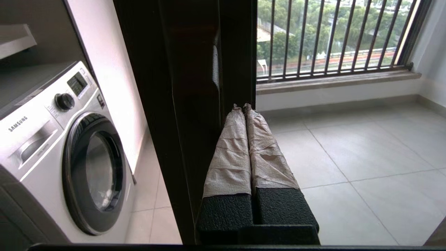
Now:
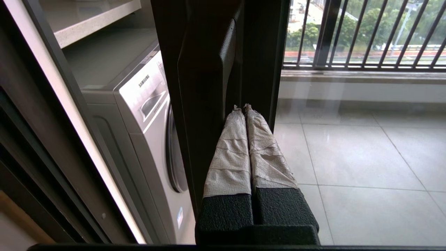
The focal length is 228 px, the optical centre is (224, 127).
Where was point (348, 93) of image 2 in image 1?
[277, 102]
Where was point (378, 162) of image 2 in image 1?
[308, 162]
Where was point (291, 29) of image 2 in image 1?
hidden
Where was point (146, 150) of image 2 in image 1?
[30, 198]
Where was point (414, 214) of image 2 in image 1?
[340, 205]
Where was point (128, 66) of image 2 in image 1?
[1, 110]
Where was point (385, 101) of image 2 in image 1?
[310, 106]
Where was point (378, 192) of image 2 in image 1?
[310, 191]
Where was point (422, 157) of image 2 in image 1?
[343, 152]
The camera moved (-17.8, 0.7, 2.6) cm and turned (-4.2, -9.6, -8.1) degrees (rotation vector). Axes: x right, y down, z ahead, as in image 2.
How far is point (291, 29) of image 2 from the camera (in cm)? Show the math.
In image 1: hidden, so can't triangulate
Depth by eye: about 159.4 cm
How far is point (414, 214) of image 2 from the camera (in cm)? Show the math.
In image 1: (340, 205)
Lens distortion: small
With the camera's turn undone = (340, 205) rotated by (4.2, 9.6, 8.1) degrees = (376, 213)
Shift in x = 376 - 414 = -38 px
Pixels from centre = 376 - 224 = 152 px
Depth = (focal length * move right - pixels from centre * move ahead) / shift = (228 * (-17.8) - 152 * 2.6) / (-38) = (-4058.4 - 395.2) / (-38) = -4453.6 / (-38) = 117.2 cm
